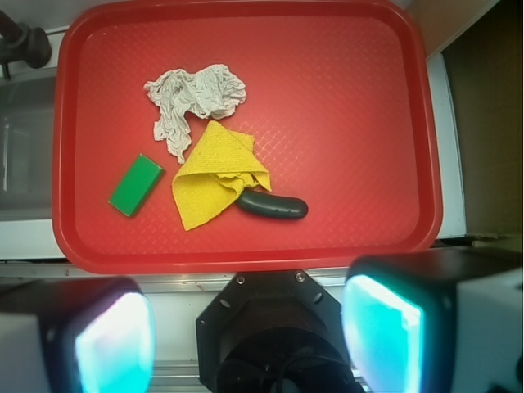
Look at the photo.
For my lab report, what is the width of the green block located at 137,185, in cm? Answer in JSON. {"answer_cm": 3.1}
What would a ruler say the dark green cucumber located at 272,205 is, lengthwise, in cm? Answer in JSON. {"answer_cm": 6.9}
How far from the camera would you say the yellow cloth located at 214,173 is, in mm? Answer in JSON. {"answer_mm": 260}
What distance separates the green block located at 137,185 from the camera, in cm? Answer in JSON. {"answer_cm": 27.1}
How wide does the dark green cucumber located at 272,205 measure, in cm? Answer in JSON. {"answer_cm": 2.3}
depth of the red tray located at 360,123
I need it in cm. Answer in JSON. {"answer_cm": 29.5}
